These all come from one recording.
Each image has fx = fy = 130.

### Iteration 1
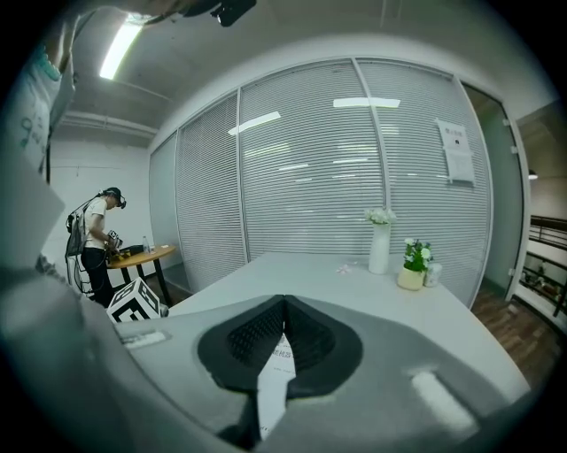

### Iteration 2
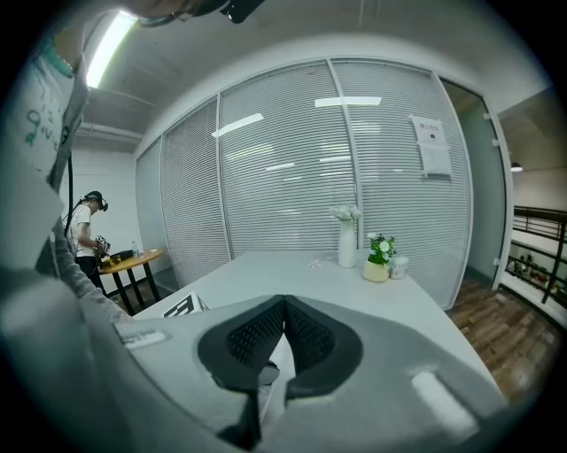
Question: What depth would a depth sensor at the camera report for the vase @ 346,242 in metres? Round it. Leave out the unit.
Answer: 0.62

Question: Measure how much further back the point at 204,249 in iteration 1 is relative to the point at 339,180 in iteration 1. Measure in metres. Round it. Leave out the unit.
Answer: 0.51

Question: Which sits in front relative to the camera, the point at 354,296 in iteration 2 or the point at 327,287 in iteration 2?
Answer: point at 354,296 in iteration 2

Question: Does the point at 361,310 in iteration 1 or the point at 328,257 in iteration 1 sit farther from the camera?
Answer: point at 328,257 in iteration 1

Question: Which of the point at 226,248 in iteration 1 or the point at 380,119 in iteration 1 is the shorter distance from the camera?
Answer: point at 380,119 in iteration 1

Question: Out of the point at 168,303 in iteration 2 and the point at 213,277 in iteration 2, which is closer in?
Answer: point at 168,303 in iteration 2

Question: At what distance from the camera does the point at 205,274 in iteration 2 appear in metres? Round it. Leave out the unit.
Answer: 1.36

